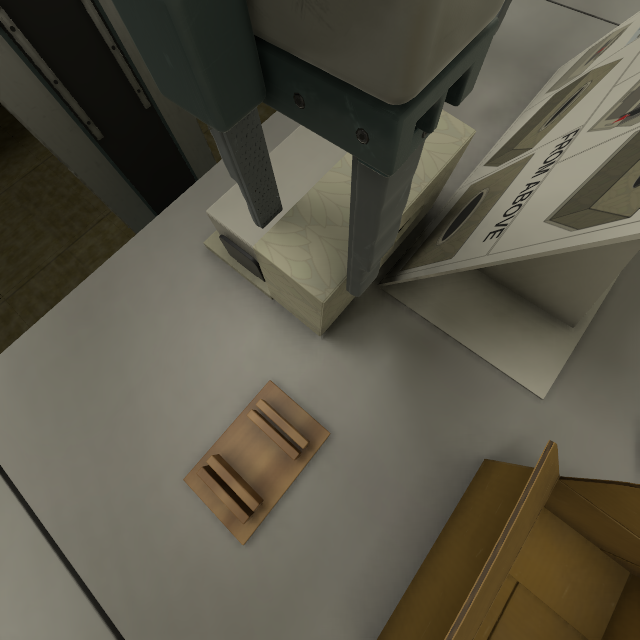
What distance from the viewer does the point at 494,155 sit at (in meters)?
0.371

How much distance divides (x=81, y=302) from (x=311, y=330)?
0.271 m

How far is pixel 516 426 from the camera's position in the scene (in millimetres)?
297

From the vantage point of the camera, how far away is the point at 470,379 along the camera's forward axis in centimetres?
31.3

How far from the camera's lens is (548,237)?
0.596 feet

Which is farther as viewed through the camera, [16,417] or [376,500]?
[16,417]

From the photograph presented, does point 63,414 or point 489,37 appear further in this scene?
point 63,414

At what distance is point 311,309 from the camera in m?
0.264

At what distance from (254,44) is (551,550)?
0.378 m

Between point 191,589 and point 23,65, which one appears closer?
point 191,589

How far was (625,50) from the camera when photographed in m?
0.302

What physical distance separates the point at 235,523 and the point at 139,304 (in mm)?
251

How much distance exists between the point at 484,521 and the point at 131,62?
704mm

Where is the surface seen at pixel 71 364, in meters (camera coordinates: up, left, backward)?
(-0.048, 0.269, -0.343)

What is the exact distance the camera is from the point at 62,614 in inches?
10.59

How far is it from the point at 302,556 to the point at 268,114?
1.729 m

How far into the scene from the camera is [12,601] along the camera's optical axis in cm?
27.4

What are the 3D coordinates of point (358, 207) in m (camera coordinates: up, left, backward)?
(0.048, -0.017, -0.137)

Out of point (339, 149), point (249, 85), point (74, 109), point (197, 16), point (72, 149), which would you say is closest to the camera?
point (197, 16)

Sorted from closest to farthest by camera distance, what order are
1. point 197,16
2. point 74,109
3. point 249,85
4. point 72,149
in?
1. point 197,16
2. point 249,85
3. point 74,109
4. point 72,149

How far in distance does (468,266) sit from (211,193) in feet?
1.088

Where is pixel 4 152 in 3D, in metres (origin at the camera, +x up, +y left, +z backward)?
(0.810, 1.526, -1.534)

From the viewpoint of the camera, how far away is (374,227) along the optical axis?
14.0 centimetres
